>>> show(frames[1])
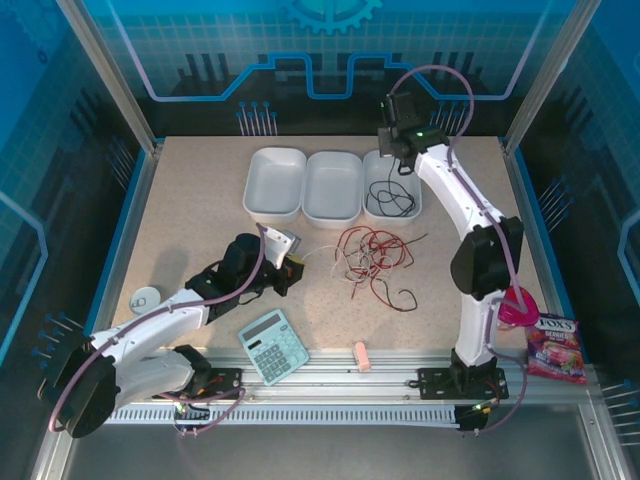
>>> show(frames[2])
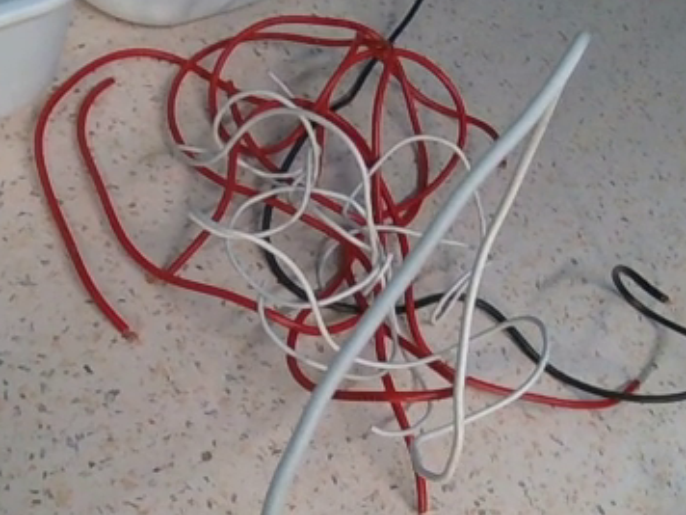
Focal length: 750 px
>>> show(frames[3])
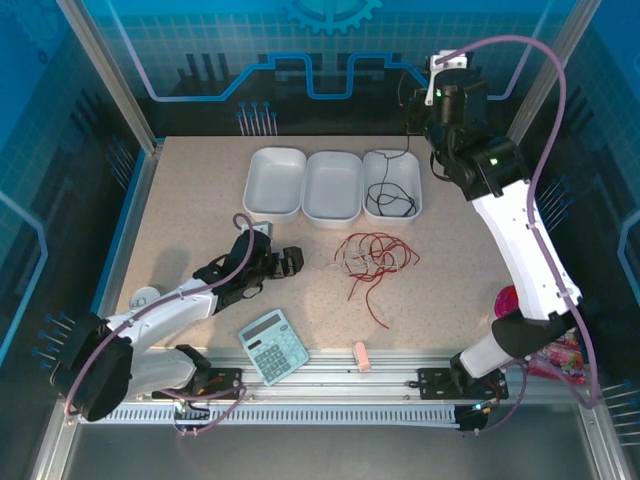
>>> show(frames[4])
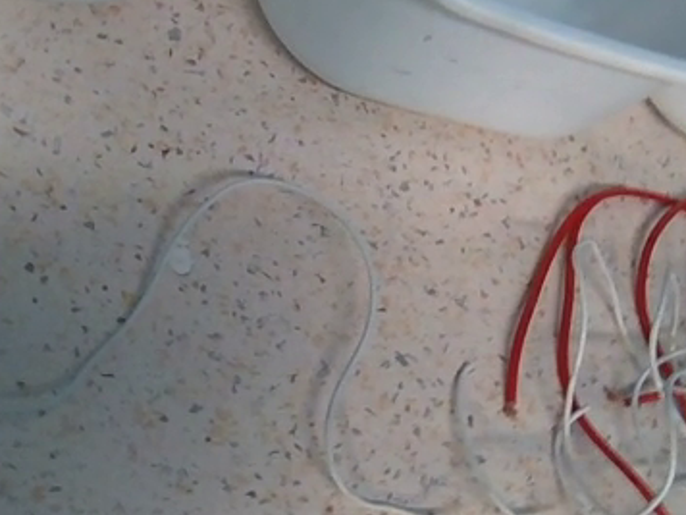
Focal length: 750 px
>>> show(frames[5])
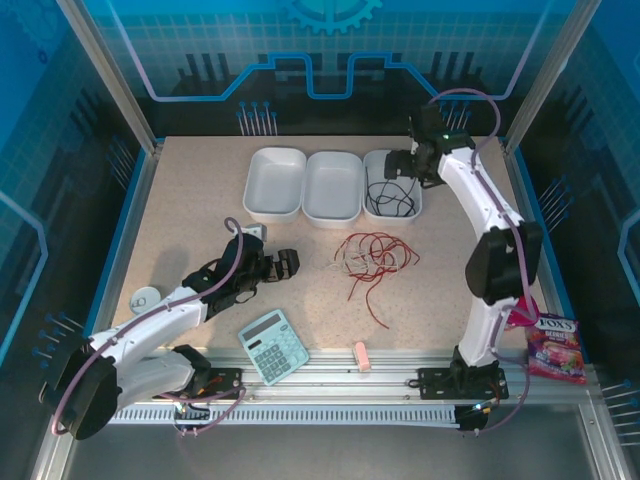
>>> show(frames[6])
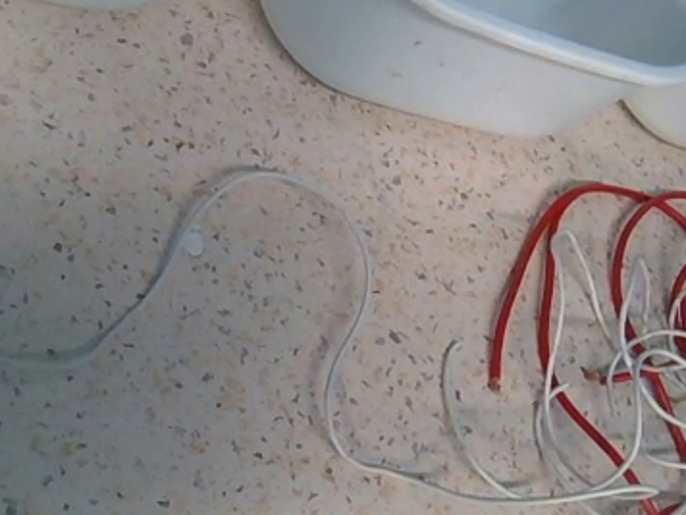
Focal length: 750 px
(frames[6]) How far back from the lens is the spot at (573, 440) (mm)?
That's 271 millimeters.

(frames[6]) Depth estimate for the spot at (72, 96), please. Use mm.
Somewhere near 219 millimeters.

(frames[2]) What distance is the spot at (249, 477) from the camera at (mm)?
239 millimeters.

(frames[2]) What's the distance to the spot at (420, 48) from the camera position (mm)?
It's 407 millimeters away.

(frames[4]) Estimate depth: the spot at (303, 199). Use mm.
Estimated at 229 millimeters.

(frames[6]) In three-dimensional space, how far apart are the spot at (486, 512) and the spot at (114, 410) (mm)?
My estimate is 125 millimeters.

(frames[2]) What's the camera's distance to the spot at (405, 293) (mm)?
It's about 300 millimeters away.

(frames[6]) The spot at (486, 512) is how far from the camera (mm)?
It's about 242 millimeters away.

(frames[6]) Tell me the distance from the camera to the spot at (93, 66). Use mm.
Its depth is about 227 millimeters.

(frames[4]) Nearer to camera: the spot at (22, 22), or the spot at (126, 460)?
The spot at (126, 460) is closest.

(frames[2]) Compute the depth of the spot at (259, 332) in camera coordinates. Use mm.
About 271 millimeters from the camera.

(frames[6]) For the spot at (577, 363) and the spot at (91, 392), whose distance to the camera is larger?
That's the spot at (577, 363).

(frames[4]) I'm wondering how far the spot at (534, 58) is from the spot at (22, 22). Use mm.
That's roughly 140 millimeters.

